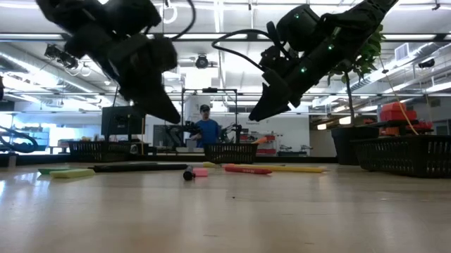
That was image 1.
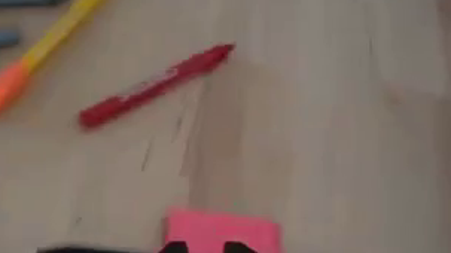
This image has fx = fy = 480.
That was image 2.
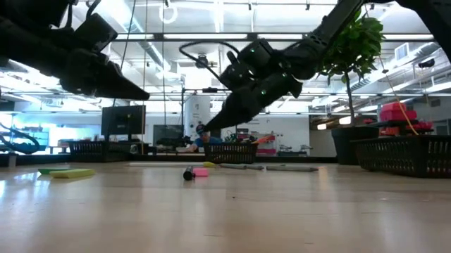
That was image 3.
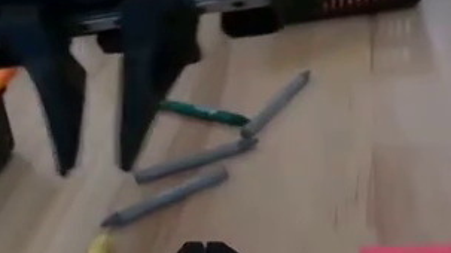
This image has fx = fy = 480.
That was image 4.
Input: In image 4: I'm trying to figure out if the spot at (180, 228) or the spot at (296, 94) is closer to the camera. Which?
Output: The nearer one is the spot at (180, 228).
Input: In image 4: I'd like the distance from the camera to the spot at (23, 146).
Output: About 400 mm from the camera.
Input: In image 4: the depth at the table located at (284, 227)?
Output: It's about 274 mm away.
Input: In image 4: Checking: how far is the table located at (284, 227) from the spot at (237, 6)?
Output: Looks like 121 mm.
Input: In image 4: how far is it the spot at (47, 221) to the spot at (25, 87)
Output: Just about 226 mm.
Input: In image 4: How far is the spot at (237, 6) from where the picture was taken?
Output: Maybe 241 mm.
